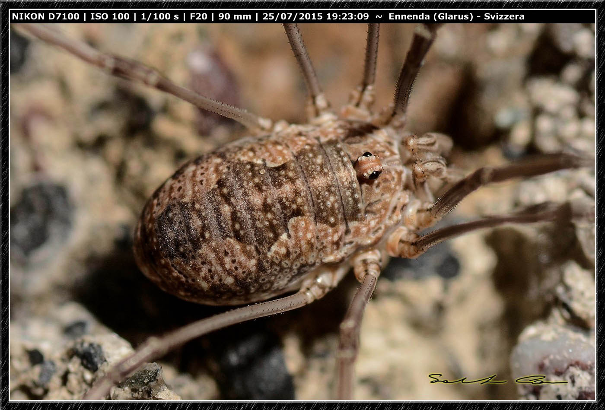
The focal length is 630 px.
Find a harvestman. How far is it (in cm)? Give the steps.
Pixel: (361, 172)
Edges: (141, 218), (590, 163)
Apparent size = √((590 − 141)² + (218 − 163)²) = 452 px
Actual size ≈ 1.1 cm
Depth = focal length × actual size ÷ apparent size = 630 × 1.1 ÷ 452 = 1.5 cm
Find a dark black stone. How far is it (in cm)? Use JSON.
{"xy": [254, 368], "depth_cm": 1.6}
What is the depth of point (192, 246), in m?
0.01
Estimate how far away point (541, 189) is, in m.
0.02
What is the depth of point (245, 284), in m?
0.01
